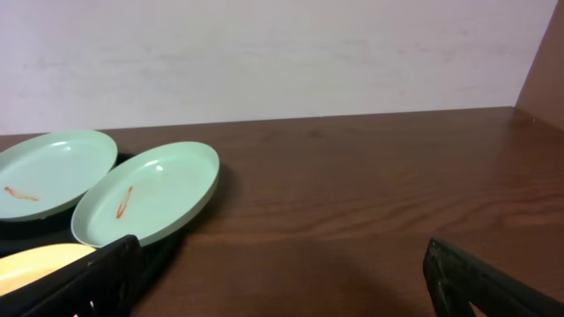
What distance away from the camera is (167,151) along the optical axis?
432 mm

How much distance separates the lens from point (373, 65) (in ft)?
1.875

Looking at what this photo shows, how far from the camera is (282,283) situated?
0.275 m

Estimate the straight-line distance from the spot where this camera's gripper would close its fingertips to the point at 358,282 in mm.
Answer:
212

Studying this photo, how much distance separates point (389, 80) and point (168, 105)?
0.459 metres

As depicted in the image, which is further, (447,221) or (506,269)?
(447,221)

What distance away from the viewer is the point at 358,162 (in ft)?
1.503

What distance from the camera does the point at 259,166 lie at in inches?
18.11

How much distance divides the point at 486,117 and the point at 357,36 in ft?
1.054

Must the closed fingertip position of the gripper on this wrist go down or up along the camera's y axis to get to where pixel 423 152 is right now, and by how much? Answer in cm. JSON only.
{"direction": "up", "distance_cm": 4.3}

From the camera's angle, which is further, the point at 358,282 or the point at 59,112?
the point at 59,112

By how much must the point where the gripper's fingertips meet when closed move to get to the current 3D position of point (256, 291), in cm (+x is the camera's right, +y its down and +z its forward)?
(-2.1, 9.2, 17.5)

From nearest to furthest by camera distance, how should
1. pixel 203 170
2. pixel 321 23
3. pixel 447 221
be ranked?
pixel 447 221 → pixel 203 170 → pixel 321 23

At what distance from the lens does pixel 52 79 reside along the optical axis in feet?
1.804

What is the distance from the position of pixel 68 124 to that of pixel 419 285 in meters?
0.694

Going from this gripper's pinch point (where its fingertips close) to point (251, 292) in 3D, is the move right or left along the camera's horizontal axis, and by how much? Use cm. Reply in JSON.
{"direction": "left", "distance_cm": 2.6}

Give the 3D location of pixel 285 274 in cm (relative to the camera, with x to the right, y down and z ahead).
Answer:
(0.6, 11.7, 28.5)

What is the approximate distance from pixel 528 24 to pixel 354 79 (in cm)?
34.2

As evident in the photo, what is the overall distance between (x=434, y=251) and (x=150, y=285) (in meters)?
0.277

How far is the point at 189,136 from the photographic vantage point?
566mm

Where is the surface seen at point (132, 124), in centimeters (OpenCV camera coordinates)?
(-31.4, -7.0, 60.8)

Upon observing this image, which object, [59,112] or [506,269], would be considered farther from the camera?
[59,112]

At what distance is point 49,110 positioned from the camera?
0.581 metres

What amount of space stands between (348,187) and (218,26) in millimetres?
368

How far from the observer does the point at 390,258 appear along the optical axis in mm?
296

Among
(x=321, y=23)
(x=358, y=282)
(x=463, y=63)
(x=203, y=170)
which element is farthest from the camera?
(x=463, y=63)

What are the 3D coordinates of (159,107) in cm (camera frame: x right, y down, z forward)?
(-24.8, -10.3, 59.3)
